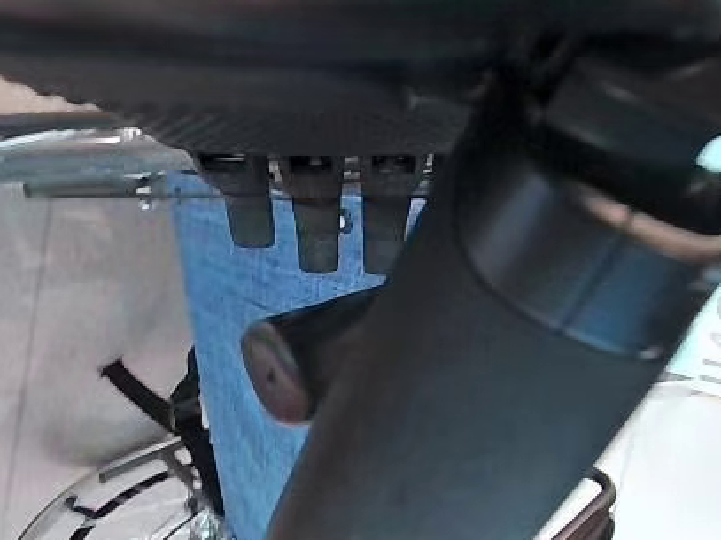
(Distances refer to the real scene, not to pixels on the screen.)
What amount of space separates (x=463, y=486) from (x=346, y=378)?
19 mm

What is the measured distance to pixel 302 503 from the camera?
0.072 meters

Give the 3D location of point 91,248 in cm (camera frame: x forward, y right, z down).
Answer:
(82.3, -41.1, -3.2)

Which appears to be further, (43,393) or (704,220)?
(43,393)

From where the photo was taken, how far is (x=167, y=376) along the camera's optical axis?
0.928 metres

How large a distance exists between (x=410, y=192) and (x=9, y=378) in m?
0.837

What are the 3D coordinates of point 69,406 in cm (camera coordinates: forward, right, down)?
(82.3, -45.8, 21.4)

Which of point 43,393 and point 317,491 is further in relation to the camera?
point 43,393

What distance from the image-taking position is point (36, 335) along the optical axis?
0.783m

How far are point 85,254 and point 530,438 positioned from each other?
878 mm

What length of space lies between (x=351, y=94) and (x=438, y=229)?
18 mm

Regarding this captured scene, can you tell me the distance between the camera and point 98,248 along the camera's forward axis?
0.832 meters

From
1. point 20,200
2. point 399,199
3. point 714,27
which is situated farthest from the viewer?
point 20,200

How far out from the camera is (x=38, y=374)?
0.790 metres

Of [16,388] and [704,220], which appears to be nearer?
[704,220]

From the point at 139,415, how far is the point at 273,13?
969 millimetres

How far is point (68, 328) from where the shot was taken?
0.812 m

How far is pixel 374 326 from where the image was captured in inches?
2.59

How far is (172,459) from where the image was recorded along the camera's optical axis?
2.960 ft

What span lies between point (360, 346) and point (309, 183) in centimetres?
6.7

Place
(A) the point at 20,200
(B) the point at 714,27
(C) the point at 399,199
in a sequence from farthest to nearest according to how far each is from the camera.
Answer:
(A) the point at 20,200
(C) the point at 399,199
(B) the point at 714,27

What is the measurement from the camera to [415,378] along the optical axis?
0.060 m

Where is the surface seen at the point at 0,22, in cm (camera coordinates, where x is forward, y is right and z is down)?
(4.7, -3.0, -2.1)
